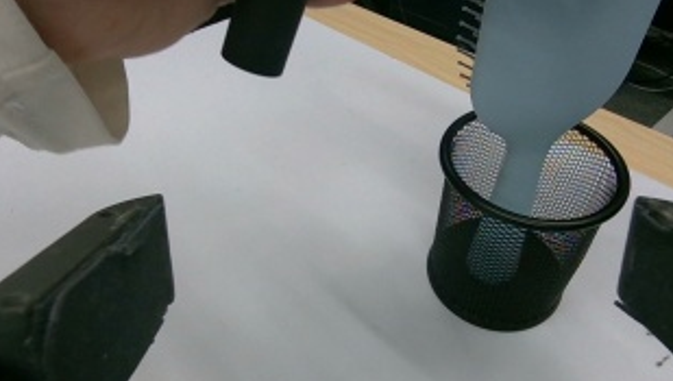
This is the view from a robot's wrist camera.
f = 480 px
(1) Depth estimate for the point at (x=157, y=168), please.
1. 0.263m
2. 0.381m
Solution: 2
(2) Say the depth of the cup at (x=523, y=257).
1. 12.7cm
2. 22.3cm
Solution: 2
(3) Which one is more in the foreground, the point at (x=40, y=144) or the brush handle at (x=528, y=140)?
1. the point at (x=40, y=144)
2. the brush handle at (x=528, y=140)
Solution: 1
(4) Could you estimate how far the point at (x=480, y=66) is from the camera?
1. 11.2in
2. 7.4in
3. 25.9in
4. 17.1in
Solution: 2
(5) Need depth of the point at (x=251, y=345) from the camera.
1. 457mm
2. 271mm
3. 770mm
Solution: 2
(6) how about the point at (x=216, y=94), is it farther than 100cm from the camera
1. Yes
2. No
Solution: 2
